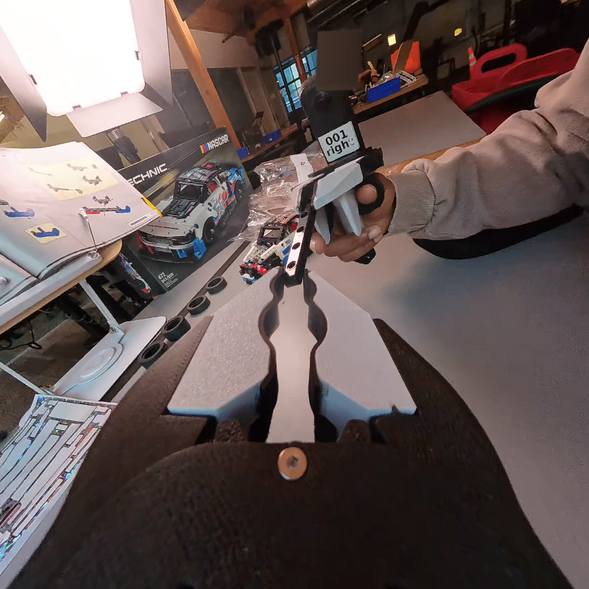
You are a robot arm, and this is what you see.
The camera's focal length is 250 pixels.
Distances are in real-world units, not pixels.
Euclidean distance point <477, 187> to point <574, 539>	11.3 in
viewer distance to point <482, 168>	10.6 in
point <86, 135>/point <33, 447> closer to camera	point <33, 447>
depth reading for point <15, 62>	15.2 in
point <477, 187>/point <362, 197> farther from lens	point <477, 187>
